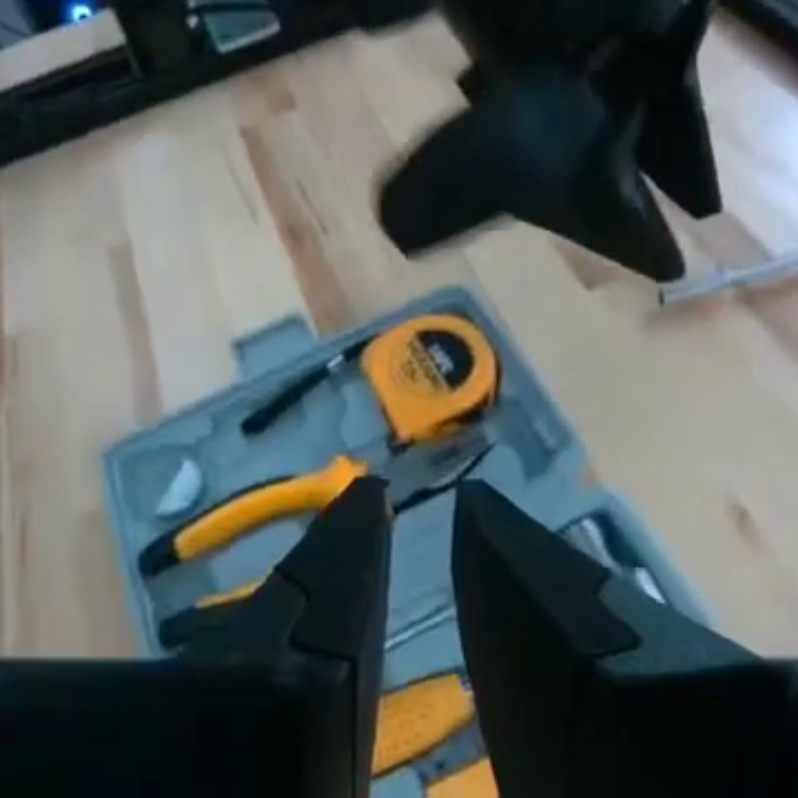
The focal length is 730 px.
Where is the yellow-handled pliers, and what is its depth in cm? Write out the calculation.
Location: (428, 464)
Edge pixels: (158, 537), (484, 453)
Apparent size = sqrt((484 - 158)^2 + (537 - 453)^2) = 337 px
Physical size: about 15.2 cm
Distance from the camera = focal length * physical size / apparent size = 730 * 15.2 / 337 = 32.9 cm
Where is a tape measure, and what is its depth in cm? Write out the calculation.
Location: (428, 362)
Edge pixels: (380, 397), (491, 347)
Apparent size = sqrt((491 - 380)^2 + (397 - 347)^2) = 122 px
Physical size: about 5.7 cm
Distance from the camera = focal length * physical size / apparent size = 730 * 5.7 / 122 = 34.1 cm
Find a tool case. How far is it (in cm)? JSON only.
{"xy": [331, 424], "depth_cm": 35.0}
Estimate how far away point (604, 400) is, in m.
0.343
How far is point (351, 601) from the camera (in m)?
0.069
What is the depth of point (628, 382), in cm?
34.6
